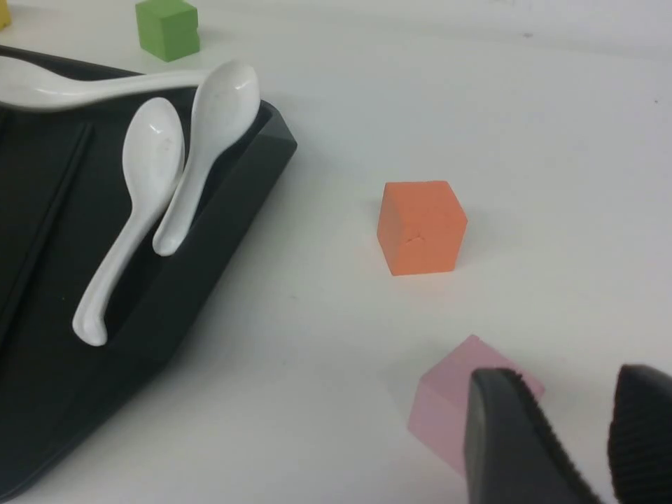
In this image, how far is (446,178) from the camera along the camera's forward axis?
38.3 centimetres

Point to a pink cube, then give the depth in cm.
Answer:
[445,413], 22.9 cm

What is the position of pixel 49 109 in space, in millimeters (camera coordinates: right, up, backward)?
(-175, 87, -386)

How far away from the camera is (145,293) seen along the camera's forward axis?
261 mm

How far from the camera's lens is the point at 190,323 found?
254mm

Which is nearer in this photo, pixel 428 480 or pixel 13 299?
pixel 428 480

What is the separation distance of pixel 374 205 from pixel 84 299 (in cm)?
16.6

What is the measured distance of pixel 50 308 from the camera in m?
0.279

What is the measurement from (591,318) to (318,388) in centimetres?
13.5

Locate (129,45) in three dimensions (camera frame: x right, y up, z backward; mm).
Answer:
(-162, 162, -497)

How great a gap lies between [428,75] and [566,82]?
0.335ft

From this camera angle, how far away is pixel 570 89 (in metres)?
0.477

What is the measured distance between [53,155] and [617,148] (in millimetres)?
347

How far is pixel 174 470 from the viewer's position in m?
0.232

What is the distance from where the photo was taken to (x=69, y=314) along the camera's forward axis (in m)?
0.277

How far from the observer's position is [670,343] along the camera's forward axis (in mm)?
294

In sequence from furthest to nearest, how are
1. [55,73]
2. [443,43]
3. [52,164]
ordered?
1. [443,43]
2. [55,73]
3. [52,164]
